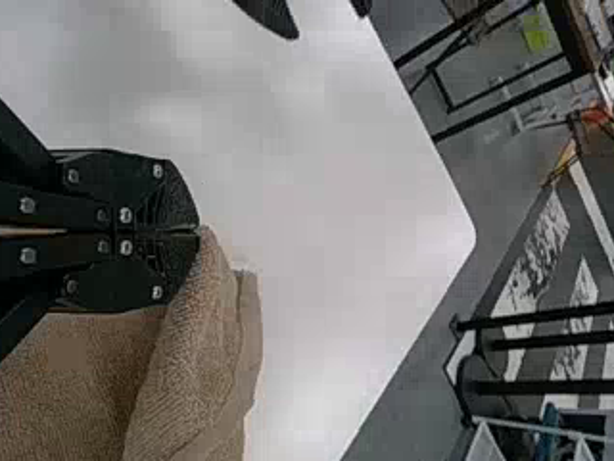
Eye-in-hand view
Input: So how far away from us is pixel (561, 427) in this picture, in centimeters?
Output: 210.2 cm
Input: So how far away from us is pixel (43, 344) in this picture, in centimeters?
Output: 26.4 cm
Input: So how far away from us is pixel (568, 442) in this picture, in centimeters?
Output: 201.4 cm
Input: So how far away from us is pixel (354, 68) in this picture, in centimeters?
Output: 55.9 cm
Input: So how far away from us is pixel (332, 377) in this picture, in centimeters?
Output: 40.4 cm
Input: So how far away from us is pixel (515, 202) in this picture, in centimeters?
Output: 297.1 cm
